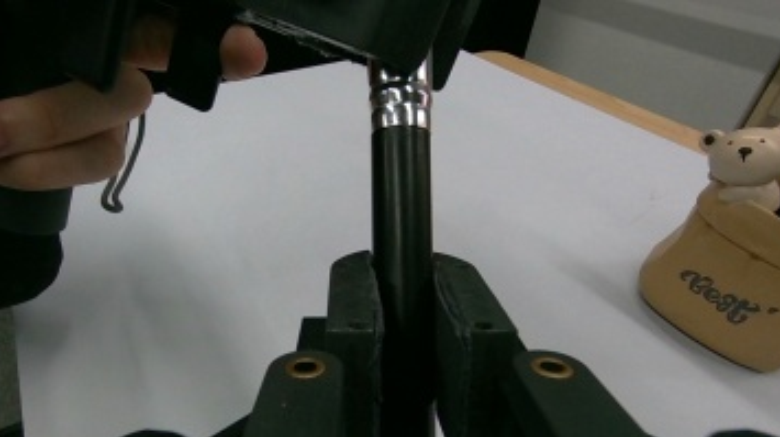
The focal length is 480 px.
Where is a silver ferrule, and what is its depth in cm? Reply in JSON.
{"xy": [400, 93], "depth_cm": 8.1}
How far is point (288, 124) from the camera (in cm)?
42.3
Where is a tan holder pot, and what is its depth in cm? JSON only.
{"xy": [732, 275], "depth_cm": 21.3}
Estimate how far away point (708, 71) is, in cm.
124.0
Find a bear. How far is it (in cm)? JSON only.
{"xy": [750, 152], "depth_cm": 19.5}
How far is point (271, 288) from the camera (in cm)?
26.6
